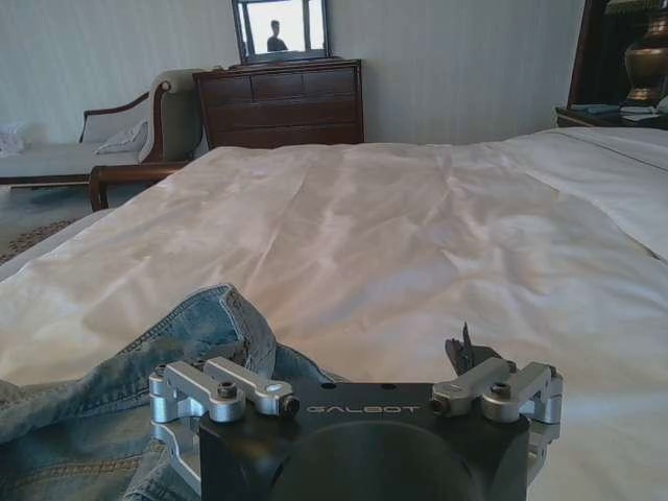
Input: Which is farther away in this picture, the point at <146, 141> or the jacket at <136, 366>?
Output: The point at <146, 141>
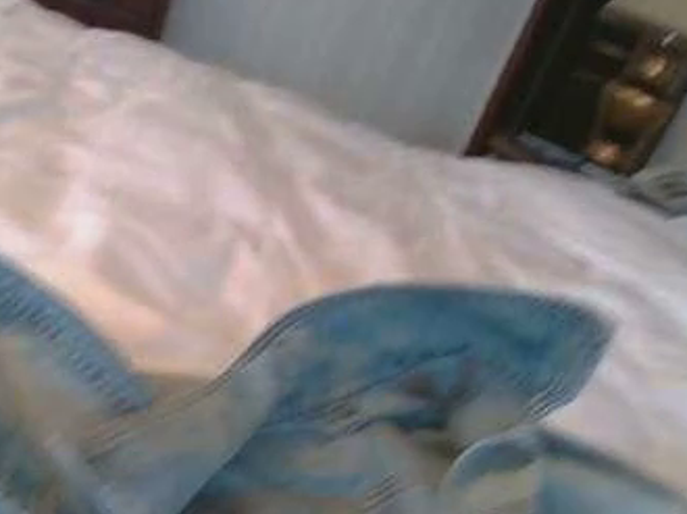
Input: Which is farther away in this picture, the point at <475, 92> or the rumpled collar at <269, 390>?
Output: The point at <475, 92>
